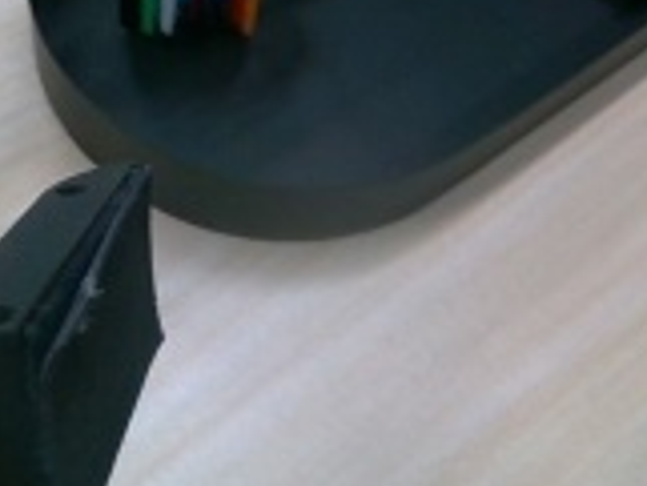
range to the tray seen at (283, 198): 0.22 meters
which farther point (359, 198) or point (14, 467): Point (359, 198)
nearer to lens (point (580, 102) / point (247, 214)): Point (247, 214)
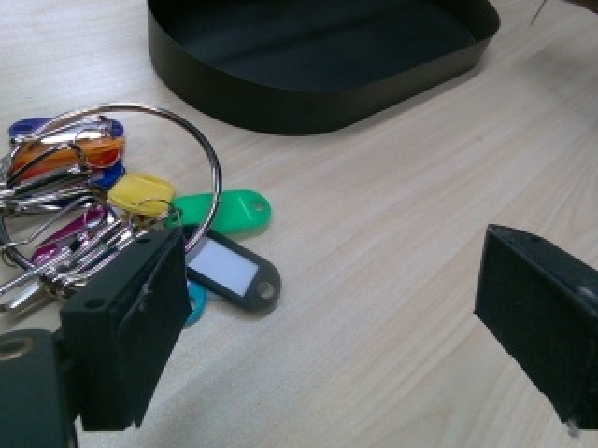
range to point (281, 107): 0.21 meters
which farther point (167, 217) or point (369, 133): Point (369, 133)
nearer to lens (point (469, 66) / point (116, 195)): Point (116, 195)
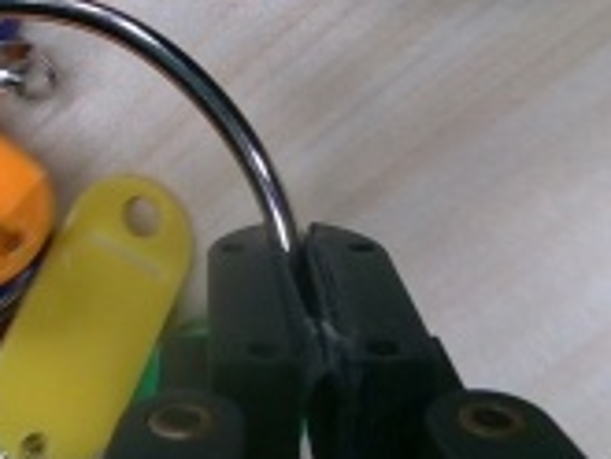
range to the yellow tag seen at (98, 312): 0.12 meters
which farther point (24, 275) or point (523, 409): Point (24, 275)
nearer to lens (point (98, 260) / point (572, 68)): Point (98, 260)
